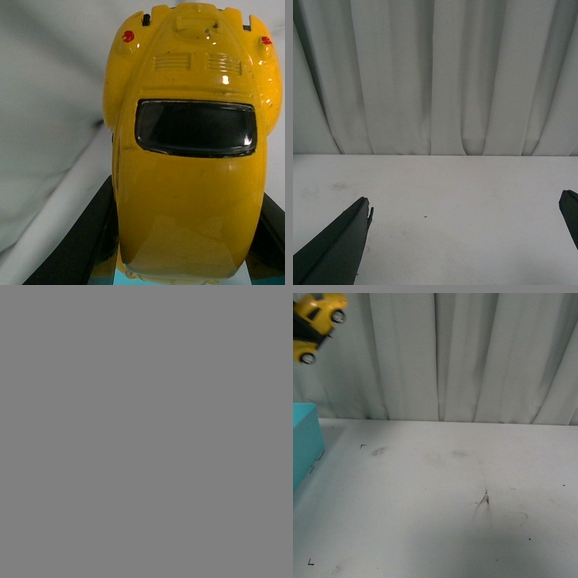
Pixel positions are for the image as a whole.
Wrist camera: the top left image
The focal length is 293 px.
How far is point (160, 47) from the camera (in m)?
0.072
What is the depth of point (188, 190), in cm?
6.6
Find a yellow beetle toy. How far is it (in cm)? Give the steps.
Location: (193, 148)
Opposite edges: (112, 143), (266, 143)
Size in pixels = 266 - 112 = 154 px
Actual size ≈ 3.6 cm
Distance from the camera = focal length * actual size / size in pixels = 293 * 3.6 / 154 = 6.8 cm
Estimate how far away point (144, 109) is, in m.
0.068
